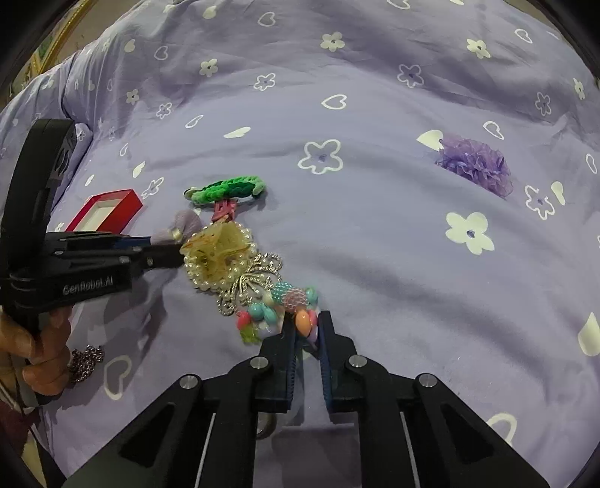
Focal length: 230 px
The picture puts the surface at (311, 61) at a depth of 28.6 cm.
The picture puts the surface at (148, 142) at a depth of 35.1 cm.
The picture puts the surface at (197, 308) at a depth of 14.4 cm.
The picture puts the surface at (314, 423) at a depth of 9.2 cm.
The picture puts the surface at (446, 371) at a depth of 9.3 cm.
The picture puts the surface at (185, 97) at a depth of 34.8 cm.
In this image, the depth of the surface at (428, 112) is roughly 23.2 cm.
